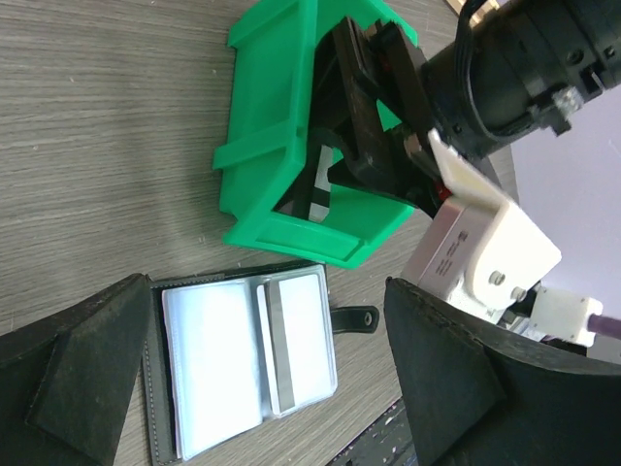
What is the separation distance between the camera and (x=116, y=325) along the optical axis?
0.370 ft

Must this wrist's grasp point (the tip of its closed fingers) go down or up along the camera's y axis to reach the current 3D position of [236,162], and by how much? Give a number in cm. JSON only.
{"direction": "up", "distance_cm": 6.1}

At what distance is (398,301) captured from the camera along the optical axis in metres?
0.136

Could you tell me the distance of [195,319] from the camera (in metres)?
0.240

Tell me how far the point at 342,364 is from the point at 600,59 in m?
0.267

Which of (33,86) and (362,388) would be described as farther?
(362,388)

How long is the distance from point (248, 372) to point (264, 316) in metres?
0.036

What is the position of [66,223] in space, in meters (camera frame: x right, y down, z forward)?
(-0.123, -0.005, 0.201)

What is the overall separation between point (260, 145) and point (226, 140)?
0.057 meters

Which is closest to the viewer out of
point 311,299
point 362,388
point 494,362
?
point 494,362

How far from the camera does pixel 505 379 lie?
7.6cm

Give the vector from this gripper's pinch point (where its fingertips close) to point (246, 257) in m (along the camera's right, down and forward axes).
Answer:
(-0.028, -0.002, 0.138)

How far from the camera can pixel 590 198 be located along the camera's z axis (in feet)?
2.250

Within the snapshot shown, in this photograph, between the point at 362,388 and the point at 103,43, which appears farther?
the point at 362,388

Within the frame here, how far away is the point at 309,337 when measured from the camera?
0.972ft

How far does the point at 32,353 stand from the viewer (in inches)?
2.93

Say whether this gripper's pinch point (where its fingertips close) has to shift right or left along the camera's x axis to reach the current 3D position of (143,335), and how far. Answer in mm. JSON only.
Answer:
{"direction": "left", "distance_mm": 41}

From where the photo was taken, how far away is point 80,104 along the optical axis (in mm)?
210

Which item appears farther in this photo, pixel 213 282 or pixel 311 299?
pixel 311 299

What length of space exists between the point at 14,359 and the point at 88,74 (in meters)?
0.192

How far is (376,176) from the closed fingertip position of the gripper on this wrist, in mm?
69

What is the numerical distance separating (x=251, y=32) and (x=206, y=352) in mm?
205

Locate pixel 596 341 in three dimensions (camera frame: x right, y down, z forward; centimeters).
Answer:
(26.4, 10.1, 41.0)

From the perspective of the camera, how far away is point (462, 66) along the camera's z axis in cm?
18.9

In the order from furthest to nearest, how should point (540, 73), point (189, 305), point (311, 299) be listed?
point (311, 299) > point (189, 305) > point (540, 73)

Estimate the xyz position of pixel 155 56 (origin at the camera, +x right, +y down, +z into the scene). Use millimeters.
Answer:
(-94, -107, 246)

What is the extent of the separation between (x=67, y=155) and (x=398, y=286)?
17.6cm
